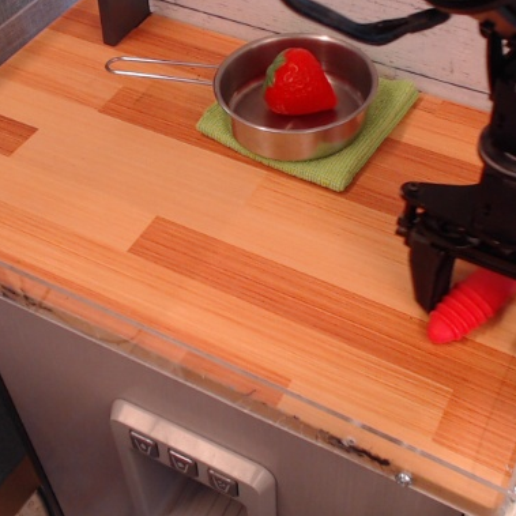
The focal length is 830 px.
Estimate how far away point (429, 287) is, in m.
0.409
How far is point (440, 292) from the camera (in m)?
0.426
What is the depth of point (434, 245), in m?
0.394
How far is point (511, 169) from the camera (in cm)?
33.8
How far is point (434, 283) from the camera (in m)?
0.405
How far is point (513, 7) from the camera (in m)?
0.239
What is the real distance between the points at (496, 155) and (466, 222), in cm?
4.6
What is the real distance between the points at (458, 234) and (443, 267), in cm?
2.2
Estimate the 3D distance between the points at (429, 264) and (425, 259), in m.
0.003
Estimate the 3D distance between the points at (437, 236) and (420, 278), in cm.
2.7
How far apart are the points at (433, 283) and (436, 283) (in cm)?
0.3
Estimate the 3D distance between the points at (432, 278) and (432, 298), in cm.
1.5
